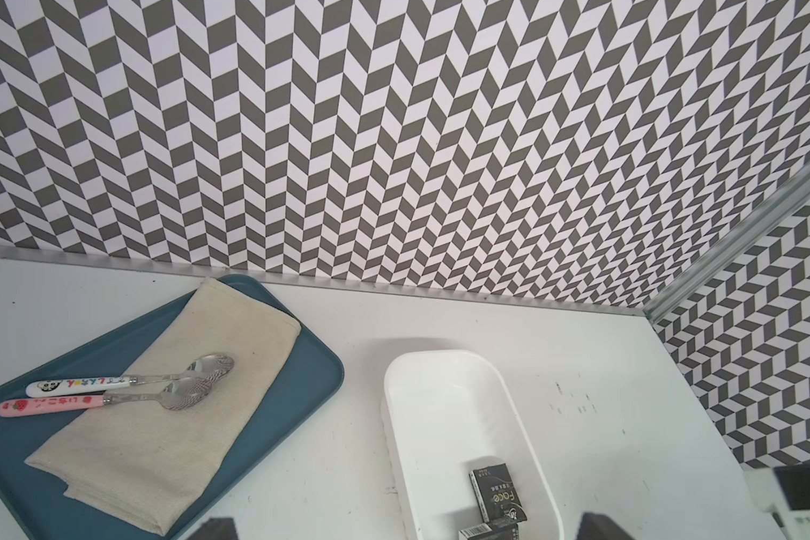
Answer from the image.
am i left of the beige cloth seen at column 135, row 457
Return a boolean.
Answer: False
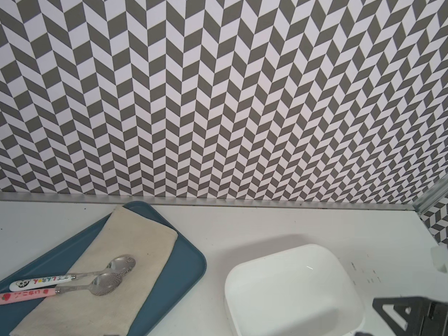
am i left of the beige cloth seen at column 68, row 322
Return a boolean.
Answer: False
